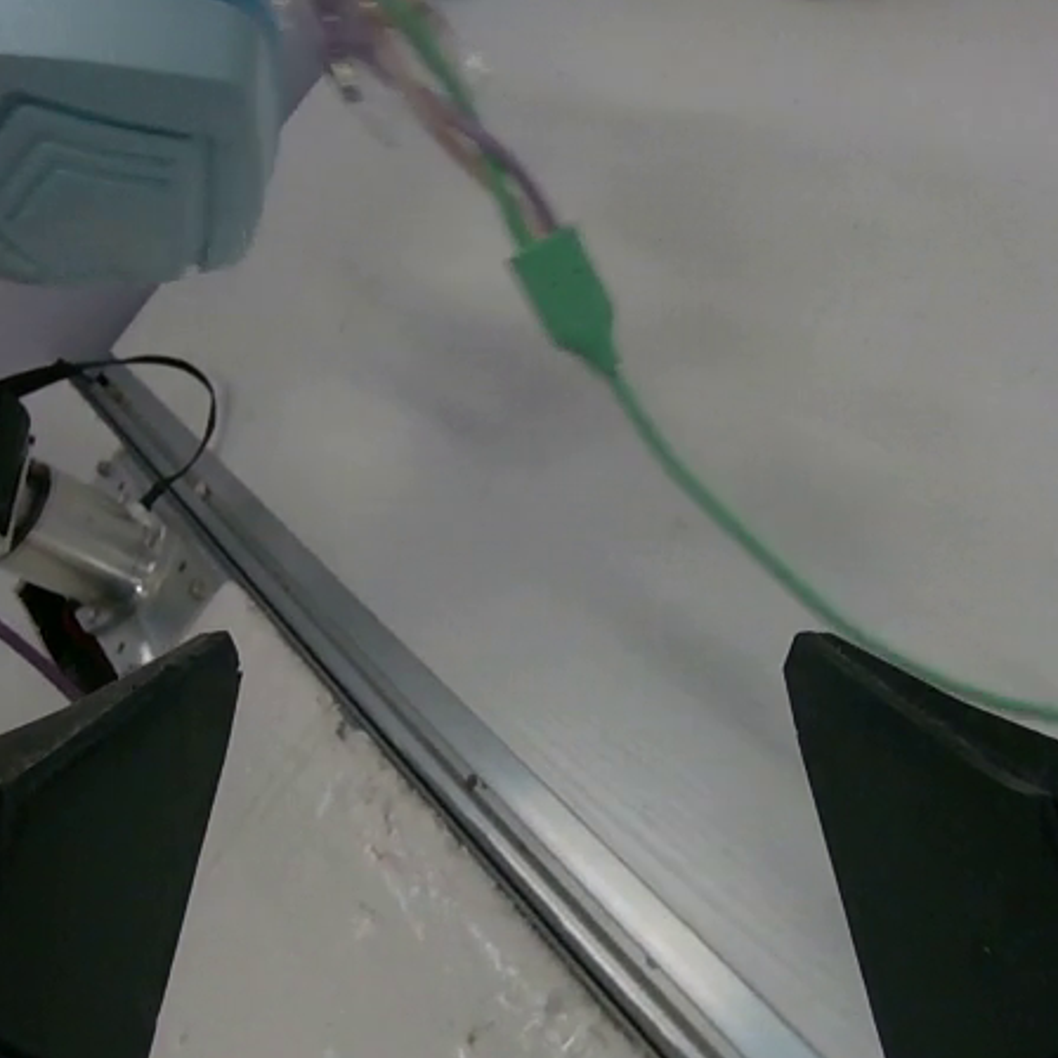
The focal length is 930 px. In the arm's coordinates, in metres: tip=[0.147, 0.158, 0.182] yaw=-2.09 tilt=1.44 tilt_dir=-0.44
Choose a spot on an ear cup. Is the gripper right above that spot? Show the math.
Ear cup: at (88, 90)
Going straight down, the gripper lands at: (852, 870)
Gap right in the picture ≈ -0.066 m
Gap up in the picture ≈ 0.126 m
Picture right, in the arm's axes = (cos(yaw), sin(yaw)) = (cos(-2.09), sin(-2.09)) = (-0.496, -0.868)
Picture up, in the arm's axes = (-sin(yaw), cos(yaw)) = (0.868, -0.496)
Move = gap right × picture right + gap up × picture up = -0.066 × (-0.496, -0.868) + 0.126 × (0.868, -0.496) = (0.142, -0.005) m
Target = tip + move = (0.147, 0.158) + (0.142, -0.005) = (0.289, 0.153) m
Distance to move = √(0.142² + (-0.005)²) = 0.142 m
Lined up (within 0.02 m)? 0.142 ≥ 0.02, so no
